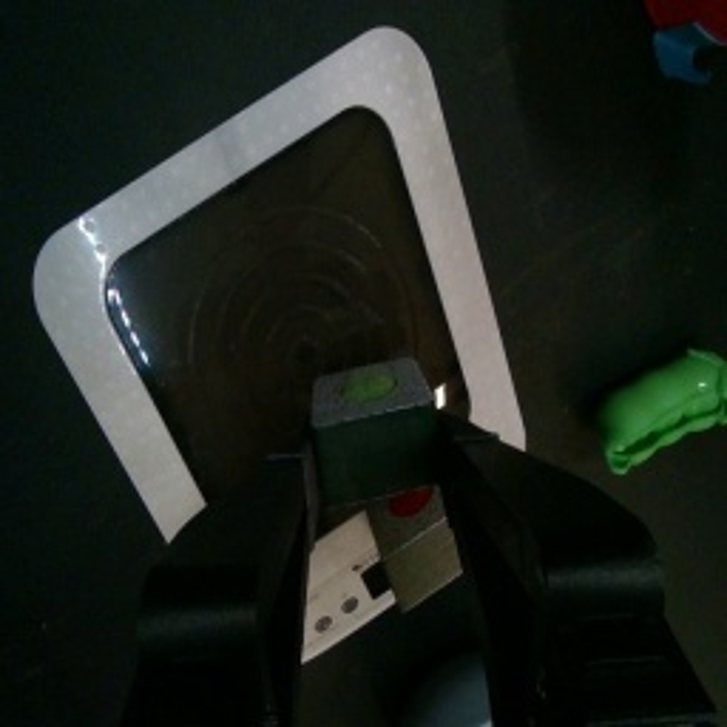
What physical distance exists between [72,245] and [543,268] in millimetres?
210

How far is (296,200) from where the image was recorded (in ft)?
0.602

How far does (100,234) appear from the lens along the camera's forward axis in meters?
0.172

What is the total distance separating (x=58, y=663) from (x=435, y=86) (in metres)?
0.267

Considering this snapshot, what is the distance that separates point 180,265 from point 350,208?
0.073 metres

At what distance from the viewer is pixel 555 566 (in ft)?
0.239

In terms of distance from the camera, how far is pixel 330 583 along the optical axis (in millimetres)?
206

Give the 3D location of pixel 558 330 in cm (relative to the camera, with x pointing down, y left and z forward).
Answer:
(-1.4, -10.5, 23.0)

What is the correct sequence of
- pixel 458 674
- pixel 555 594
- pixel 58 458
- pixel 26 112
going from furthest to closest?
pixel 458 674
pixel 58 458
pixel 26 112
pixel 555 594

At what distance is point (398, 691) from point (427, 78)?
247 millimetres

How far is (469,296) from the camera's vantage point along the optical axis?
20.8cm

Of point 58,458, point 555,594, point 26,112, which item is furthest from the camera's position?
point 58,458

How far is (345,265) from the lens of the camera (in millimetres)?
193

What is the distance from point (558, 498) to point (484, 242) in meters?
0.141

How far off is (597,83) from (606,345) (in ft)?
0.324

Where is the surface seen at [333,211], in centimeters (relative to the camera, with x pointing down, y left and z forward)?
(-4.9, 0.9, 18.7)

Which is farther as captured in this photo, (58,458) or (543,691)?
(58,458)

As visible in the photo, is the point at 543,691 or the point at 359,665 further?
the point at 359,665

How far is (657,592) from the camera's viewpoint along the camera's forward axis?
0.237 feet

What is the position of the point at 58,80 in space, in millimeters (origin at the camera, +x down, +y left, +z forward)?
(-79, 109, 160)

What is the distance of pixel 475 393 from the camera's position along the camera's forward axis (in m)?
0.217

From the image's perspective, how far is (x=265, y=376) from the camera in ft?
0.643
